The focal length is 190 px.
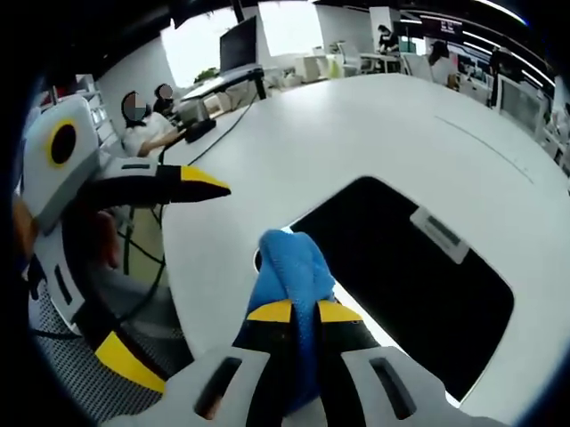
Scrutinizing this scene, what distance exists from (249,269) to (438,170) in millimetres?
263

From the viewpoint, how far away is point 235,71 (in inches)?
22.79

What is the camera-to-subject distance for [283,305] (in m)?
0.094

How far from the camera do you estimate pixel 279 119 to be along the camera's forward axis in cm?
36.9

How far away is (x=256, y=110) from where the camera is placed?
0.453m

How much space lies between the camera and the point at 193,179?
0.453 feet

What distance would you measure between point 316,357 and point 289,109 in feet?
1.539

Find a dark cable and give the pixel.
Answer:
[154, 258]

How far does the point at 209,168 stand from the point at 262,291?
25.6 centimetres

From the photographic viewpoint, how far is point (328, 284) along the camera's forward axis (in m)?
0.118

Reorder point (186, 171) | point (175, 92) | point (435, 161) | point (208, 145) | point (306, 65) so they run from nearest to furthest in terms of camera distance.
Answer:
point (186, 171) → point (435, 161) → point (208, 145) → point (175, 92) → point (306, 65)

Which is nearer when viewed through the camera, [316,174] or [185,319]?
[185,319]

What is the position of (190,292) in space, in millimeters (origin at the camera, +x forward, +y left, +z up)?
(156, 106, -74)

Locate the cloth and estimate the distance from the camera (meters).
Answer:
(289, 260), 0.118 meters

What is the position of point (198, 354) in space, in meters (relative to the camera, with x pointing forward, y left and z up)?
(0.115, 0.086, -0.119)

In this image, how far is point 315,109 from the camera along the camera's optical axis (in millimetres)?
376

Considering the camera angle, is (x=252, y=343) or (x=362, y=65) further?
(x=362, y=65)

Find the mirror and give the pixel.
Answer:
(401,267)

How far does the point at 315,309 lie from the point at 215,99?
13.445ft

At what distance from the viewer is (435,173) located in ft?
0.641
